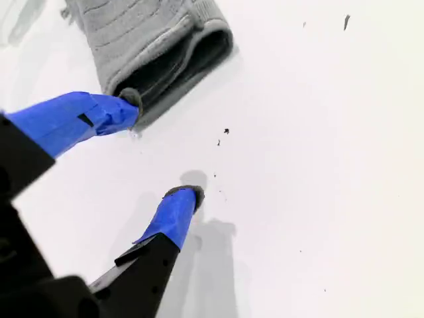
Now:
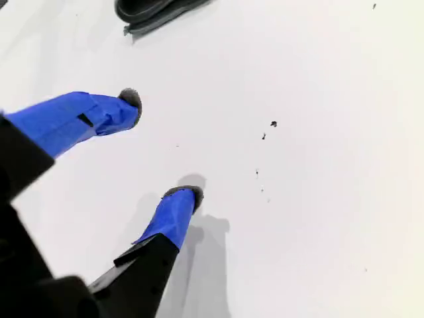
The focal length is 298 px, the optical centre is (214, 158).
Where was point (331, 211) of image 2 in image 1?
[279, 217]
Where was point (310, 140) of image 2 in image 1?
[261, 159]
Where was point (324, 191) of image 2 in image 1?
[273, 201]
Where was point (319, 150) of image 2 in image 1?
[269, 167]
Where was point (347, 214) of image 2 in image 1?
[291, 220]
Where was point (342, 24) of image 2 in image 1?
[284, 59]
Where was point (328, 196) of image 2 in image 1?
[277, 206]
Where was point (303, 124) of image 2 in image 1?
[255, 146]
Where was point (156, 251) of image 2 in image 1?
on the gripper
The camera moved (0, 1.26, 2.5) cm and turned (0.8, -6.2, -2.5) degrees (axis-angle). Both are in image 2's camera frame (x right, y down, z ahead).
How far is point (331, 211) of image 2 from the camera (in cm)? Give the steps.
In image 1: (279, 217)
Lens distortion: small
Corrected for the turn = (279, 217) rotated by (-0.8, 6.2, 2.5) degrees = (311, 227)
Parallax in x = 311 - 331 = -20 px
Pixels from centre = 311 - 214 = 97 px
Depth = (focal length × move right - pixels from centre × move ahead) / parallax = (298 × 0 - 97 × 2.5) / (-20) = (0 - 242.5) / (-20) = -242.5 / (-20) = 12.1 cm
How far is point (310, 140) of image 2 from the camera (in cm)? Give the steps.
In image 1: (261, 159)
Lens distortion: small
Corrected for the turn = (261, 159) rotated by (-0.8, 6.2, 2.5) degrees = (295, 166)
Parallax in y = 166 - 140 = 26 px
Pixels from centre = 166 - 158 = 8 px
Depth = (focal length × move down - pixels from centre × move ahead) / parallax = (298 × 1.26 - 8 × 2.5) / 26 = (375.48 - 20) / 26 = 355.48 / 26 = 13.7 cm
